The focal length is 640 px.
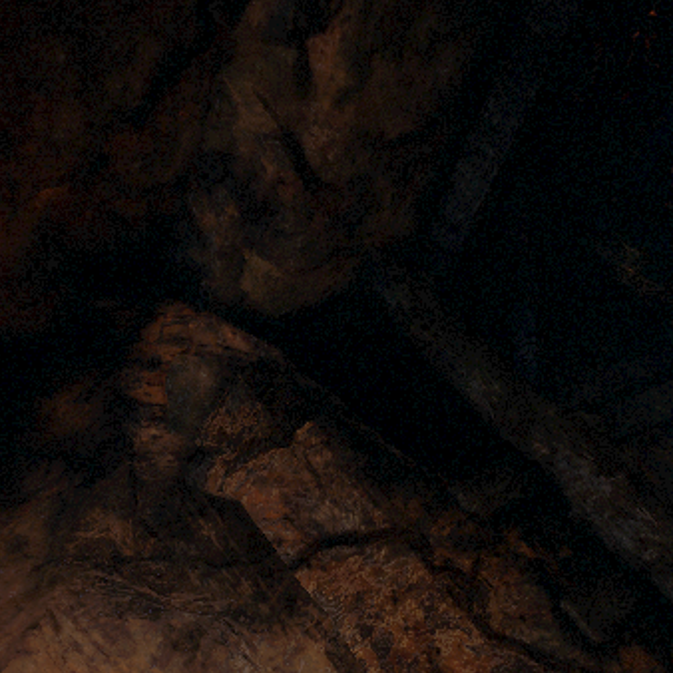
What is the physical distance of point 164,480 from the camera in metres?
4.60

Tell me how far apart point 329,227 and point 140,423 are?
2.04 m

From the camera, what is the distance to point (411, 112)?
345cm

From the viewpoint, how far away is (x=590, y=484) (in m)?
2.95

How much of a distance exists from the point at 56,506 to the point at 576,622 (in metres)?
3.70

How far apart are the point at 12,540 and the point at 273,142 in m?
3.42

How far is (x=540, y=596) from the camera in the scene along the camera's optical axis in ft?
9.59

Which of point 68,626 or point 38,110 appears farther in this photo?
point 68,626

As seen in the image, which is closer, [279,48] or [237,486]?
[279,48]

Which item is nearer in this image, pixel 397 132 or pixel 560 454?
pixel 560 454

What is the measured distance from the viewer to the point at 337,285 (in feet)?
12.8

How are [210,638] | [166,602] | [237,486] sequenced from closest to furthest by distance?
[237,486] → [166,602] → [210,638]

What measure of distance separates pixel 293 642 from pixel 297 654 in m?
0.10

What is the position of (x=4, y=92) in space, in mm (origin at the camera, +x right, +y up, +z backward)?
(-1359, 977, -2691)

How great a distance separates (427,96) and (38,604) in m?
5.07

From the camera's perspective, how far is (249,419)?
3940 millimetres

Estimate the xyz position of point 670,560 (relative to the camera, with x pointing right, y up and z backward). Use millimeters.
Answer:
(1423, -969, -2681)

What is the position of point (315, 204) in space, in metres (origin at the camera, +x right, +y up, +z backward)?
(-0.12, 0.67, -3.43)

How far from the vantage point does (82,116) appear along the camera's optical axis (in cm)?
295

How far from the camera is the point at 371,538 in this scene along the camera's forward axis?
11.0 feet

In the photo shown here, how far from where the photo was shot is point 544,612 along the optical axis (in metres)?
2.87

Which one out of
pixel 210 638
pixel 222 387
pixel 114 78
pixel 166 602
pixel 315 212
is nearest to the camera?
pixel 114 78

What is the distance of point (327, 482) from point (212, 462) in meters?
1.00
